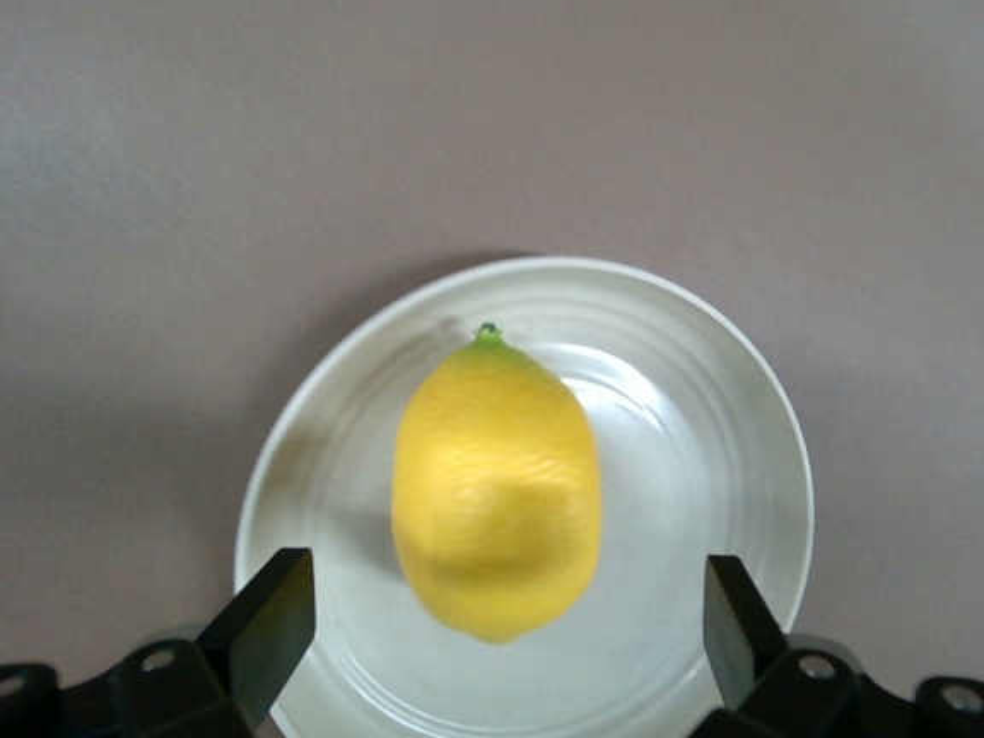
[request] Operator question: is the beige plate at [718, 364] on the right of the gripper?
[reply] Yep
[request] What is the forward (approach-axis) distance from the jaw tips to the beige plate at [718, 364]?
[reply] Approximately 7 centimetres
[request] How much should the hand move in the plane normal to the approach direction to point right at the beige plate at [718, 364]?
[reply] 7 centimetres right, 5 centimetres up
